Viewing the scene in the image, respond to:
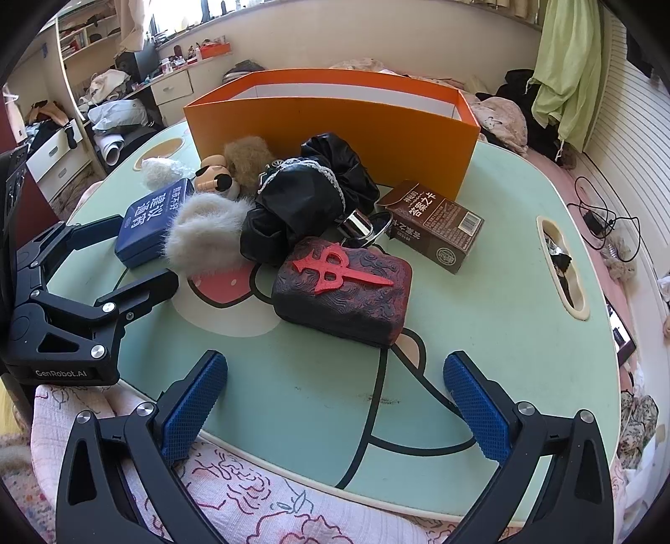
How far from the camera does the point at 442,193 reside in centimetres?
18.5

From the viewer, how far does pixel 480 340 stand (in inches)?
4.78

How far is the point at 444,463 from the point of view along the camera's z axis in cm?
8.7

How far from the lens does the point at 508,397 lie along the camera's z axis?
0.068 meters

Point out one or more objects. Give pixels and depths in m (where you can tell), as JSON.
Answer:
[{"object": "brown carton", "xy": [435, 225], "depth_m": 0.142}, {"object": "floral quilt", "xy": [251, 502]}, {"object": "box", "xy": [335, 124], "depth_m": 0.162}, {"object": "red emblem", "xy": [331, 268], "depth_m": 0.115}, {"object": "tin", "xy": [150, 217], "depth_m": 0.148}]

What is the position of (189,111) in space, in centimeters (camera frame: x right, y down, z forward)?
(-12.9, -15.7, 17.5)

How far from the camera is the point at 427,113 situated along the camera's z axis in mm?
132

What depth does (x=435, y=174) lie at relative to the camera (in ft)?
0.566

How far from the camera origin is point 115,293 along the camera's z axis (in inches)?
4.01

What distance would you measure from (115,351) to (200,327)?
0.172 ft

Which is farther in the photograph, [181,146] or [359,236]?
[181,146]

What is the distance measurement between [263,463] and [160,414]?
52 mm

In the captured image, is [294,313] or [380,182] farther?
[380,182]

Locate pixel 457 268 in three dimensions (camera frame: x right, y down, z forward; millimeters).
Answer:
(76, -8, 142)

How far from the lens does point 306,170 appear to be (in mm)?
118

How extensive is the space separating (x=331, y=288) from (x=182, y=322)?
92 millimetres

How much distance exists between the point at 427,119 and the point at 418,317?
0.126 m

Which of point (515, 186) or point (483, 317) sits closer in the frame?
point (483, 317)
